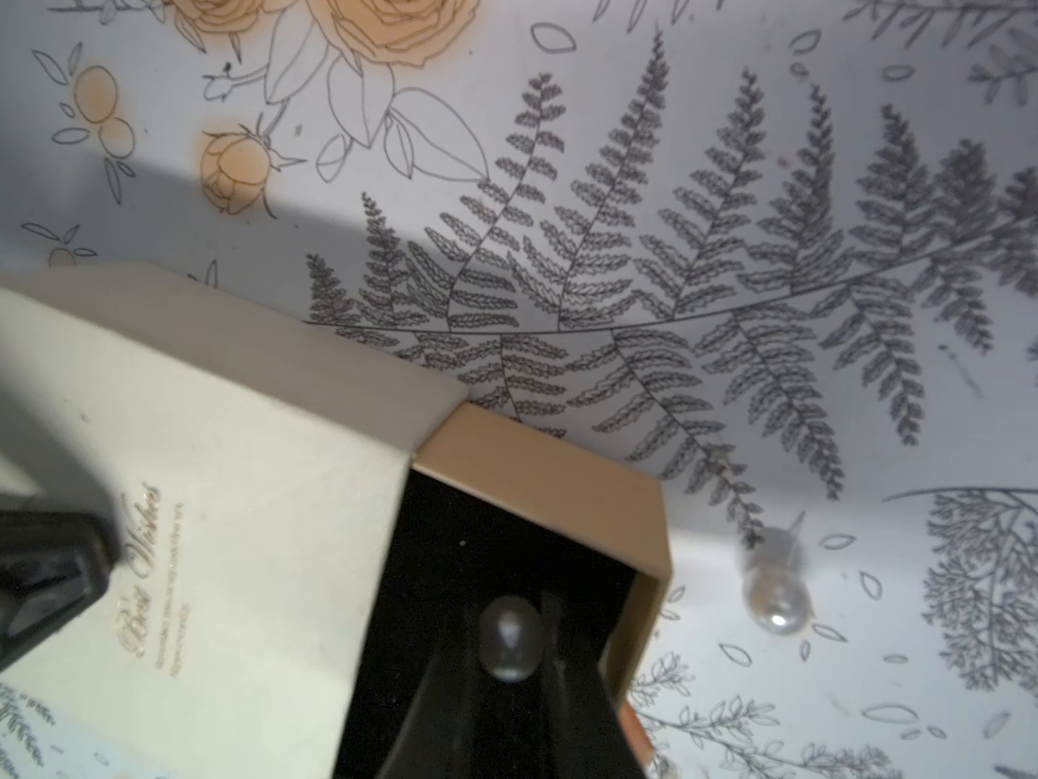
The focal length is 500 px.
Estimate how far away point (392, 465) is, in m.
0.084
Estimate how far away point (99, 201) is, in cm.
12.4
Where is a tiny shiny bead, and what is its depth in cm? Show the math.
Position in the image: (775, 593)
Endpoints: (778, 565), (778, 635)
Apparent size = 635 − 565 = 70 px
Actual size ≈ 1.6 cm
Depth = focal length × actual size ÷ apparent size = 500 × 1.6 ÷ 70 = 11.4 cm
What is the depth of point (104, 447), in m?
0.094
